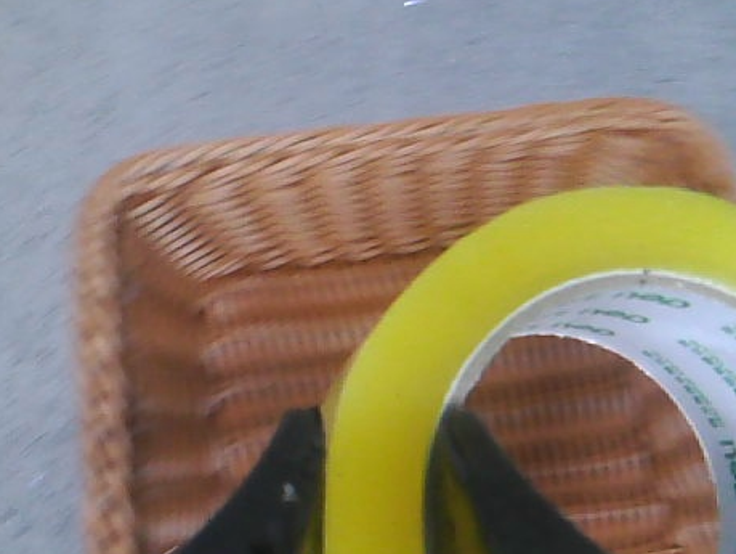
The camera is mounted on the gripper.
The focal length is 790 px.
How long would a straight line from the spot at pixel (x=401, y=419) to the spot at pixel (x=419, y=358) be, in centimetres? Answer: 1.0
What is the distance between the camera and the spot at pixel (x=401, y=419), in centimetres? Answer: 10.9
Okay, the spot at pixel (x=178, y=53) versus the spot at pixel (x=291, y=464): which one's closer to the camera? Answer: spot at pixel (x=291, y=464)
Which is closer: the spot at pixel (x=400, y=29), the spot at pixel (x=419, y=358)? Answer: spot at pixel (x=419, y=358)
